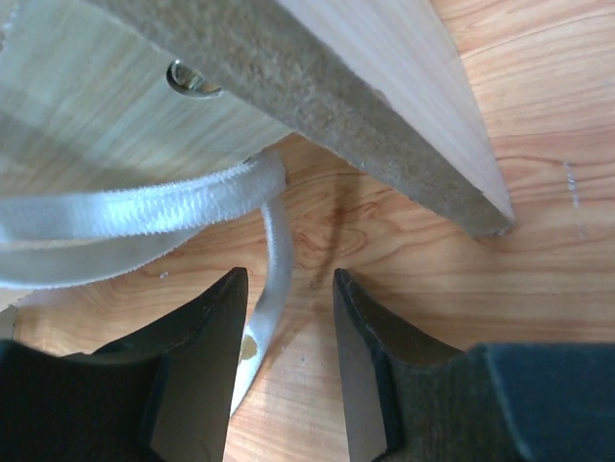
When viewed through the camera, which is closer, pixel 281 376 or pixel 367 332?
pixel 367 332

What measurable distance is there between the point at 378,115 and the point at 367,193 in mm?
100

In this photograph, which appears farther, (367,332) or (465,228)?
(465,228)

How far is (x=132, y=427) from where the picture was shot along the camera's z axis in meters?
0.056

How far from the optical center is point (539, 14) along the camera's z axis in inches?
4.93

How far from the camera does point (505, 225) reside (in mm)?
111

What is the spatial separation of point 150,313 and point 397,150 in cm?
21.9

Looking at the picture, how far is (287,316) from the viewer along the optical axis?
16.7cm

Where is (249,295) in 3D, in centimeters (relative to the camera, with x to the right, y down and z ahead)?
(-2.8, 3.1, 18.6)

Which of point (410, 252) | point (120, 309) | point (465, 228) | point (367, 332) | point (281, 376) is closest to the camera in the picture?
point (367, 332)

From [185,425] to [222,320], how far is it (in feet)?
0.108

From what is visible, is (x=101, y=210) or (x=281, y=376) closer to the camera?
(x=101, y=210)

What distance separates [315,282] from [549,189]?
9.1 cm

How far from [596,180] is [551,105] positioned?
2.8 cm

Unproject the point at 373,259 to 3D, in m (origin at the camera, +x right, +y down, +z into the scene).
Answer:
(0.025, 0.011, 0.146)

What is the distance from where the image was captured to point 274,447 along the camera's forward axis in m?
0.157

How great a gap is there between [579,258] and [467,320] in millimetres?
36

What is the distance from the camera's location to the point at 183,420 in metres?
0.071

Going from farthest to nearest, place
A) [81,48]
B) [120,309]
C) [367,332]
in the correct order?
[120,309] > [367,332] > [81,48]

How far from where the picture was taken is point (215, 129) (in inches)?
3.03

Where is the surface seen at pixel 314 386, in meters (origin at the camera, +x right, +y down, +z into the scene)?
(0.003, 0.062, 0.151)

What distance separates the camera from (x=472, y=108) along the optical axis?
0.394 ft

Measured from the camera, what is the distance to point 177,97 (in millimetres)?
67
